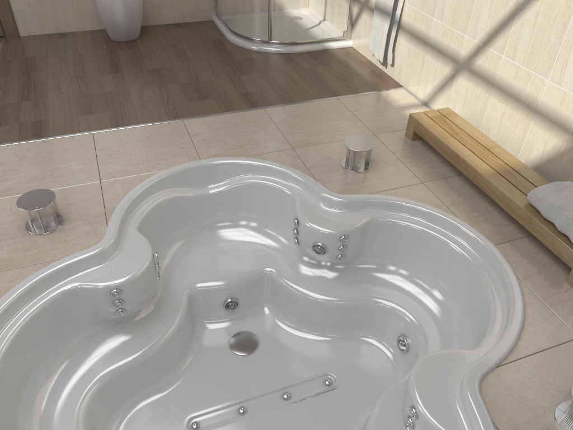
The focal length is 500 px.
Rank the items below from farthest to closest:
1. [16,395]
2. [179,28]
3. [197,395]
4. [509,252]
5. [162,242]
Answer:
[179,28]
[162,242]
[197,395]
[509,252]
[16,395]

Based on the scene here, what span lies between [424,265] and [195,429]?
1.28 metres

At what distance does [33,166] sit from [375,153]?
5.75ft

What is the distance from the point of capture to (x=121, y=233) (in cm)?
216

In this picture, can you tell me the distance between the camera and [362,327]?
249cm

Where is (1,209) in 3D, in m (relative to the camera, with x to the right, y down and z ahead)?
(-1.27, -0.02, 2.20)

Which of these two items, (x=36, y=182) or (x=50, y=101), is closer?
(x=36, y=182)

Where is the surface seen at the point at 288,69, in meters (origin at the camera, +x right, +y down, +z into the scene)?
(0.01, -1.03, 3.52)

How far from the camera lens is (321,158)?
2.62 meters

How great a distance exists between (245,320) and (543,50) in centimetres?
192

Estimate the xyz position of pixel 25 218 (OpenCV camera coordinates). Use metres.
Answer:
(-1.14, 0.02, 2.16)

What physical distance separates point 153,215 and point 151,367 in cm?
69

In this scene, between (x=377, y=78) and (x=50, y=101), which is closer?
(x=50, y=101)

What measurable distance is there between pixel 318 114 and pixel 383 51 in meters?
0.77

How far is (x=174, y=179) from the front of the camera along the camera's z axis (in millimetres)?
2473

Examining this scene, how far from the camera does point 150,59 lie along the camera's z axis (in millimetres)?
3590

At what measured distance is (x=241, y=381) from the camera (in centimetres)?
230

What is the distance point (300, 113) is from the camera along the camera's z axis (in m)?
3.01

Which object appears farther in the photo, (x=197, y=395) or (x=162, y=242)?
(x=162, y=242)

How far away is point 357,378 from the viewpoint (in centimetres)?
233

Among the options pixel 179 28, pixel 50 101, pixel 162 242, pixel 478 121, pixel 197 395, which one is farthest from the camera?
pixel 179 28

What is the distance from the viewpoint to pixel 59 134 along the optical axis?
8.95ft

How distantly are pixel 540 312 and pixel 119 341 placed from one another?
1.70 m
